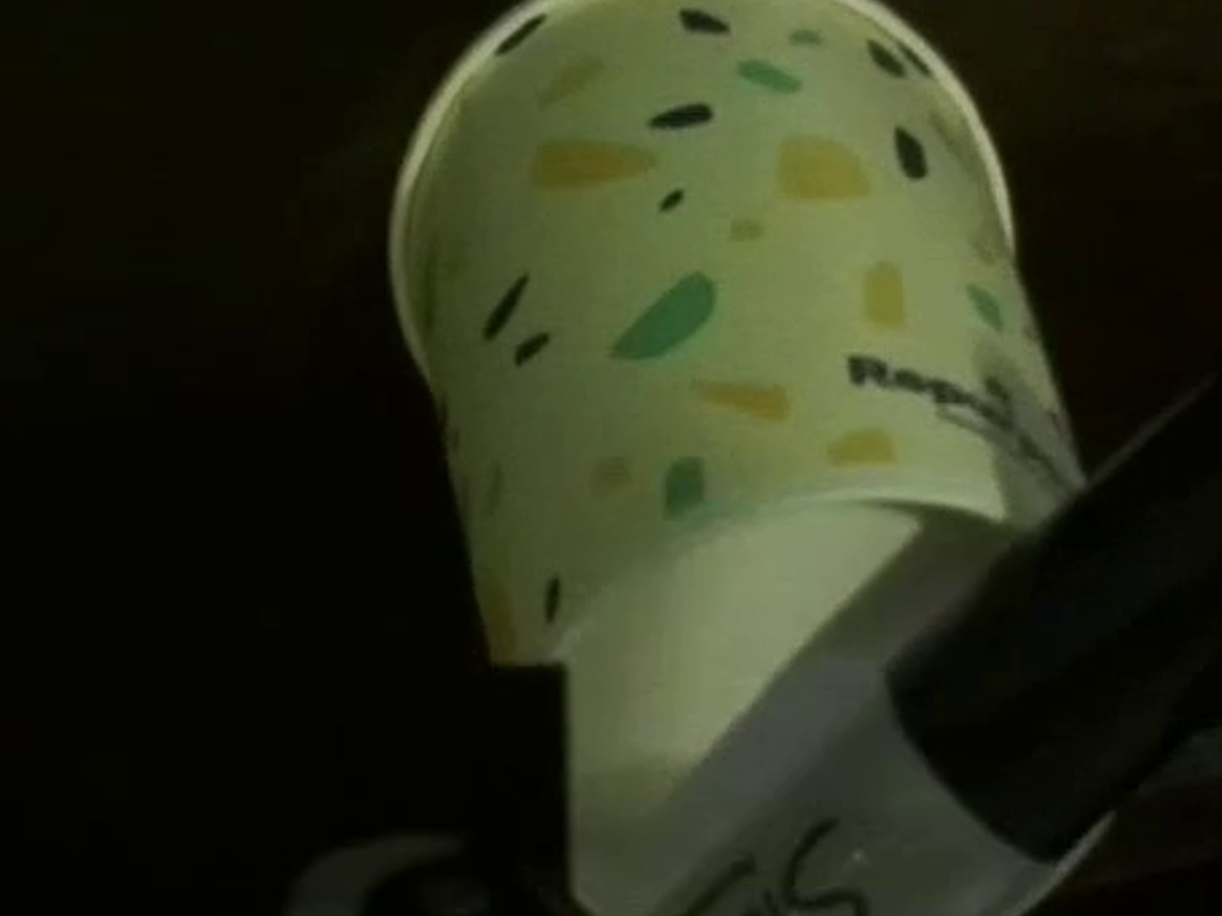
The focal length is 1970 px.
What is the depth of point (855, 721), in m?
0.184
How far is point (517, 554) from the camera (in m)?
0.197
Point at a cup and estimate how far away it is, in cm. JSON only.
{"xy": [707, 288], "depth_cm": 20.1}
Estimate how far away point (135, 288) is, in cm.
27.6
